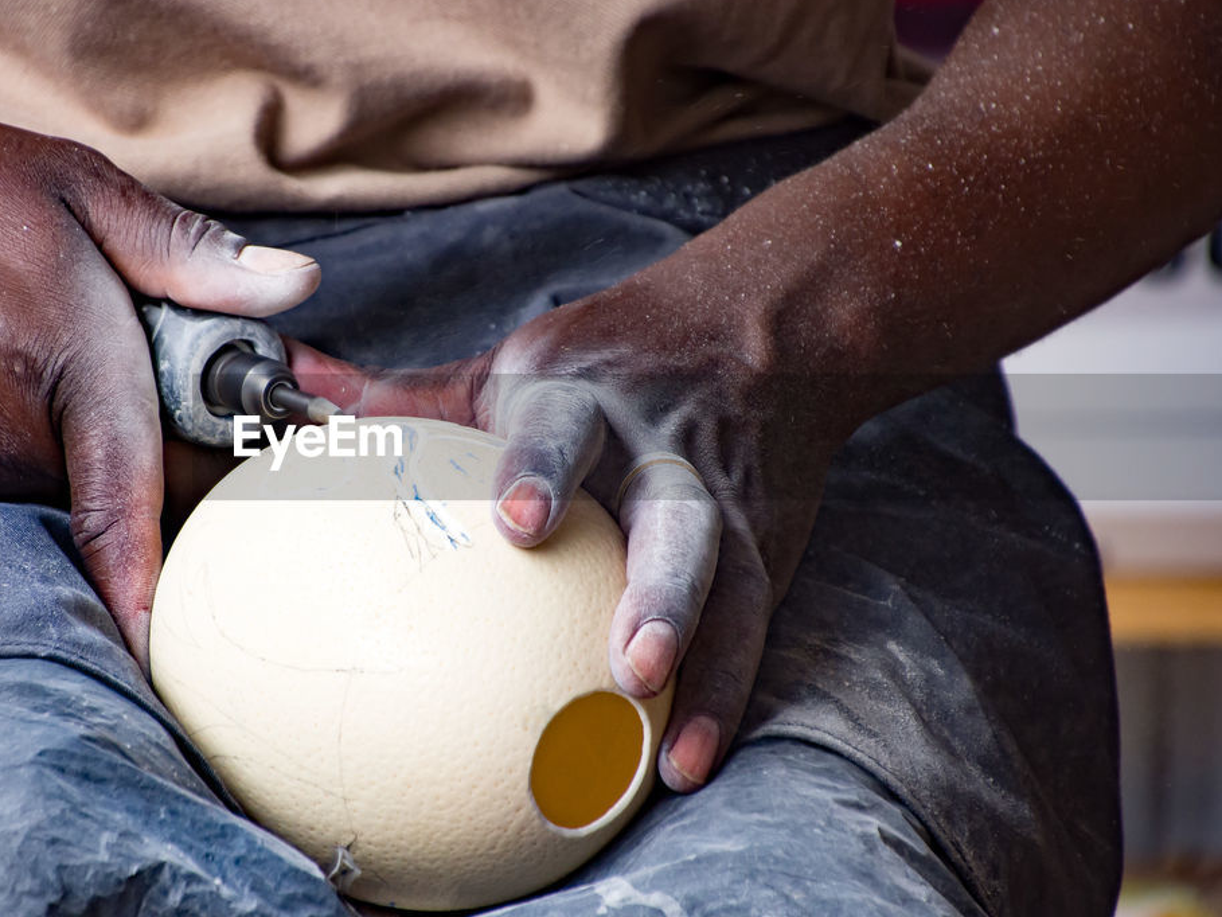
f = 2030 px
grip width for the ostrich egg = 12cm
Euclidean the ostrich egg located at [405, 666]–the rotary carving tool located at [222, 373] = 11cm
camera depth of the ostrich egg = 55cm
